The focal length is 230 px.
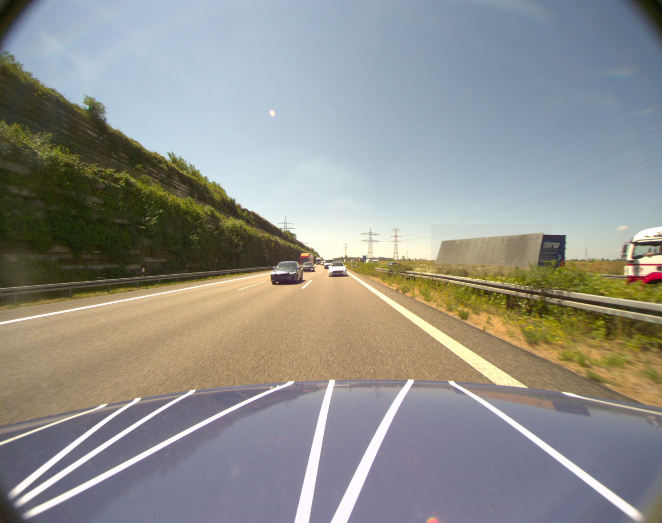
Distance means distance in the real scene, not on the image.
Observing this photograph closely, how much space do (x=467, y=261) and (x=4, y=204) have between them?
3747 cm

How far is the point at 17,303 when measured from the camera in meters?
9.67

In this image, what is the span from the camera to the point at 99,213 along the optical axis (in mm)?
16680

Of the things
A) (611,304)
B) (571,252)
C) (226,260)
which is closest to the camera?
(611,304)

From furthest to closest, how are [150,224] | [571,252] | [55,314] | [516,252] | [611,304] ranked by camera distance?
[516,252], [150,224], [571,252], [55,314], [611,304]

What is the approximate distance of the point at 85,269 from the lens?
15046mm

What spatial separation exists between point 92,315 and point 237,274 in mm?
22688

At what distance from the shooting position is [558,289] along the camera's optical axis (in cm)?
501

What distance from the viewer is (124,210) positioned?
18858 mm

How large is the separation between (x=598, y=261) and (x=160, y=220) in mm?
44363

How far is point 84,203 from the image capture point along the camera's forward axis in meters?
15.5

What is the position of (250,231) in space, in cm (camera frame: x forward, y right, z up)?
(4731, -1654, 655)

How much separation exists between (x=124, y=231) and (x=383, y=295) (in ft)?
67.0

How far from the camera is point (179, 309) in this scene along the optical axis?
8828mm

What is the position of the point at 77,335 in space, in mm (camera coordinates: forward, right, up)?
(5707, -6251, -1741)

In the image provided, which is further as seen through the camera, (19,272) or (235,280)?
(235,280)

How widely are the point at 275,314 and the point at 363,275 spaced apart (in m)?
17.8

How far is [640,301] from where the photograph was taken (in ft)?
12.2

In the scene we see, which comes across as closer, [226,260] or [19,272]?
[19,272]

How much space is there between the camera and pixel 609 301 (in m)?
4.30

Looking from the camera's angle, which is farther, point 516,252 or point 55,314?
point 516,252

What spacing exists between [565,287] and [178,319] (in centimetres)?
1007

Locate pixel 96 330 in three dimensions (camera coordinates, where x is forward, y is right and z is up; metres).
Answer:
(6.19, -6.29, -1.76)
